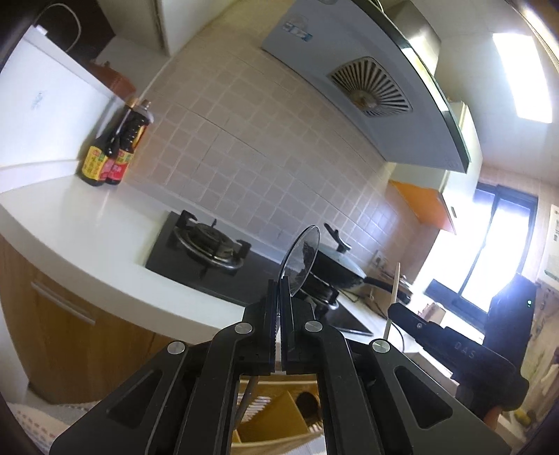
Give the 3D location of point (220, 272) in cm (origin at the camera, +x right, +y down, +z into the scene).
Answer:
(-13.8, 9.4, 48.2)

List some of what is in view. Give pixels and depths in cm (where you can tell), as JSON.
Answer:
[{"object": "wicker utensil basket", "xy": [280, 417], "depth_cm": 19.6}, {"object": "range hood", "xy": [367, 88], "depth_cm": 62.7}, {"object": "metal spoon", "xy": [302, 259]}]

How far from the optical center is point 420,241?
1.304 meters

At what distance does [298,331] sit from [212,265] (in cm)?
44.7

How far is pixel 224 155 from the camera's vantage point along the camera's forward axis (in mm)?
776

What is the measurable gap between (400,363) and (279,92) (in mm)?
946

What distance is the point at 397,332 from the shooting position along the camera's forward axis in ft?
2.756

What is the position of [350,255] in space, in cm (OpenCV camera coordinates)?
(40.3, 13.3, 117.1)

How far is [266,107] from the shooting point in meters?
0.769

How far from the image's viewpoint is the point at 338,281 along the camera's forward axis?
0.677m

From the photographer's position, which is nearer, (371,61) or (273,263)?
(371,61)

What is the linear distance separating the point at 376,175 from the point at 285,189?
546 mm

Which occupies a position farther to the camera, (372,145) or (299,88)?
(372,145)

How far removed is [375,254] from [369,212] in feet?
0.973

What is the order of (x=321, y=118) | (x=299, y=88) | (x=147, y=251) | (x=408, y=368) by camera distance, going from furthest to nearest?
(x=321, y=118) → (x=299, y=88) → (x=147, y=251) → (x=408, y=368)

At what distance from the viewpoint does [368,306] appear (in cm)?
110.5

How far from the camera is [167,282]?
1.040 feet

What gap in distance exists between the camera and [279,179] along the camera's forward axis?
2.909 ft
